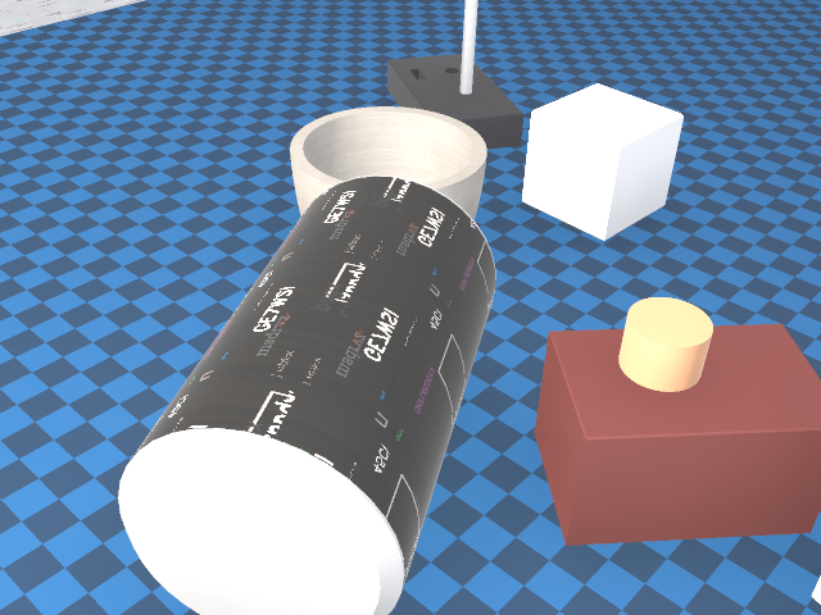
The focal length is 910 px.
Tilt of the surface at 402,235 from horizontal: 16 degrees
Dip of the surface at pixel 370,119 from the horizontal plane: 88 degrees
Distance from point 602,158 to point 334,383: 19.5 cm
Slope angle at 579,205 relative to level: 90 degrees
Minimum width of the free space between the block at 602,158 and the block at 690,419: 10.7 cm
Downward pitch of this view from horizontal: 36 degrees
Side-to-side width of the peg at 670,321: 2.2 cm
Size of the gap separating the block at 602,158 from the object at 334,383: 9.4 cm
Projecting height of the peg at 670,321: 1.5 cm
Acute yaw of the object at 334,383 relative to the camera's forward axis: 13 degrees
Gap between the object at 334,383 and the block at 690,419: 1.9 cm
